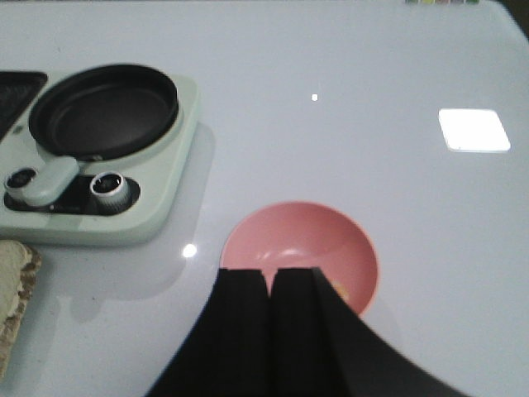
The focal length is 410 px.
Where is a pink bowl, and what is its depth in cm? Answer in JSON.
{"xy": [293, 233], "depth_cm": 39.8}
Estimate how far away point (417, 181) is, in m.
0.479
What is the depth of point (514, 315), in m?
0.371
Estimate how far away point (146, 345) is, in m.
0.365
